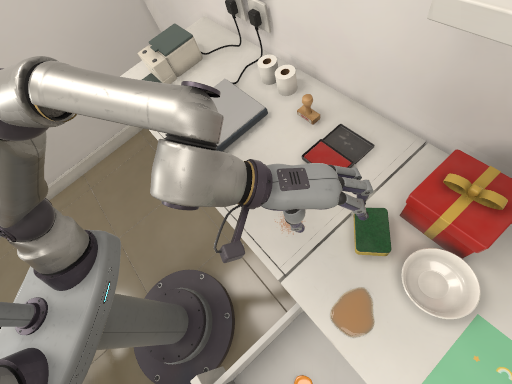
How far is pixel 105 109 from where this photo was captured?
29.2 centimetres

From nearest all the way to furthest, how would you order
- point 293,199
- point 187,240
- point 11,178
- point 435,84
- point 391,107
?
point 293,199, point 11,178, point 435,84, point 391,107, point 187,240

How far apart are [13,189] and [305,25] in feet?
2.422

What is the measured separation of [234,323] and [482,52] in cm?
134.5

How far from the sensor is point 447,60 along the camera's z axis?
0.479 m

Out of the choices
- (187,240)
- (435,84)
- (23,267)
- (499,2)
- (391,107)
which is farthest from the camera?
(23,267)

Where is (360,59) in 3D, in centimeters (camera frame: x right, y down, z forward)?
(24.6, -31.2, 63.2)

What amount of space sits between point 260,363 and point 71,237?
1.856 feet

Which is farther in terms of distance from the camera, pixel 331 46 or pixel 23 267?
pixel 23 267

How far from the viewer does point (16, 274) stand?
5.868 ft

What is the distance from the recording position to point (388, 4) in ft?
1.619

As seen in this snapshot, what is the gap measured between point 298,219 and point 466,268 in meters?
0.344

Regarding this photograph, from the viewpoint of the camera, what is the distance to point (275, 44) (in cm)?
86.1

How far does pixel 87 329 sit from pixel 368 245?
2.274 ft

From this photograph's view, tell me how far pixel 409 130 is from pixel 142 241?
1.562m

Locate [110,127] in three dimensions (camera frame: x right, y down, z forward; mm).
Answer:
(-1080, -479, 1993)

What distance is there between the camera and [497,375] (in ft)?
1.409

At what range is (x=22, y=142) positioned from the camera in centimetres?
40.5

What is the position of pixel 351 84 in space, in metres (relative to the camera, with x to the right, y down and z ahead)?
(0.254, -0.285, 0.713)

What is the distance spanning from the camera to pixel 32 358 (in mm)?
622

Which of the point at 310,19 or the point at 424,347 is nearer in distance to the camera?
the point at 424,347

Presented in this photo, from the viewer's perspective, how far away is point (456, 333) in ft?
1.527
